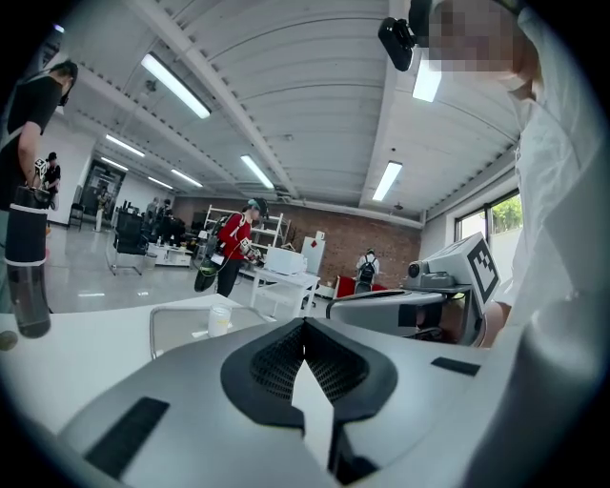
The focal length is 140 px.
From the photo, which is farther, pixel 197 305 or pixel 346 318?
pixel 197 305

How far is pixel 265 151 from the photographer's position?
244.2cm

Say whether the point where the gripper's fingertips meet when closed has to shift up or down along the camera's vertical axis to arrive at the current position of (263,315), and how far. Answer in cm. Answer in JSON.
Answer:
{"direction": "down", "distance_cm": 22.1}

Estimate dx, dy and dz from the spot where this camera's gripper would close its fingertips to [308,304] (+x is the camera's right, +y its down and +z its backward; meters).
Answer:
(0.049, 0.812, -1.894)

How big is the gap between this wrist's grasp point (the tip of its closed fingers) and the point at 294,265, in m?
1.475

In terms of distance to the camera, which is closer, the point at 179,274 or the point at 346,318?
the point at 346,318

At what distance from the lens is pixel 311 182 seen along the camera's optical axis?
3612 mm

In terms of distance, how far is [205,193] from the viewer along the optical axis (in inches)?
193.35

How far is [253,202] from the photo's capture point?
1.459 metres

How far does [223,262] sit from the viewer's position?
52.46 inches

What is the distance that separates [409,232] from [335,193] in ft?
7.874

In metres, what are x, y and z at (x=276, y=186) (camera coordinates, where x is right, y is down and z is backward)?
(-0.833, -1.785, -4.144)

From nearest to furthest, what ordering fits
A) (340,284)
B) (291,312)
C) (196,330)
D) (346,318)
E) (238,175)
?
1. (346,318)
2. (196,330)
3. (291,312)
4. (340,284)
5. (238,175)

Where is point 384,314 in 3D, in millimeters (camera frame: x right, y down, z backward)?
(68, 59, -107)

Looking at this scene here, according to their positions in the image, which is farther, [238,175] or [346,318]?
[238,175]

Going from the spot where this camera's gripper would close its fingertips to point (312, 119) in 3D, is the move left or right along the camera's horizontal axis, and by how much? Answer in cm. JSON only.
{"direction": "right", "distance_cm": 10.4}

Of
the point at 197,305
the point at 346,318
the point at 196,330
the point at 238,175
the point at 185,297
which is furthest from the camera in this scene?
the point at 238,175

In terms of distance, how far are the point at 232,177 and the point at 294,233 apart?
272.2 cm

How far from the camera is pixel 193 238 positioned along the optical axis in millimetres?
4551

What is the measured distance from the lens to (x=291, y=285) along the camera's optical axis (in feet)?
4.452

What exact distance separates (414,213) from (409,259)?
52.82 inches

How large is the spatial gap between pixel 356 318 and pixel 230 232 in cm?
145.8

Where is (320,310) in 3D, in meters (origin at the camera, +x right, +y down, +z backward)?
(0.351, 1.406, -2.936)

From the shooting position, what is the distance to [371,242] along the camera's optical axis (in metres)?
3.852

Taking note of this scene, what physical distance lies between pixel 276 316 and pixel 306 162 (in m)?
3.011

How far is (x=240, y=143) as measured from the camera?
8.095 feet

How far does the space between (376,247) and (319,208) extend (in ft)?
6.422
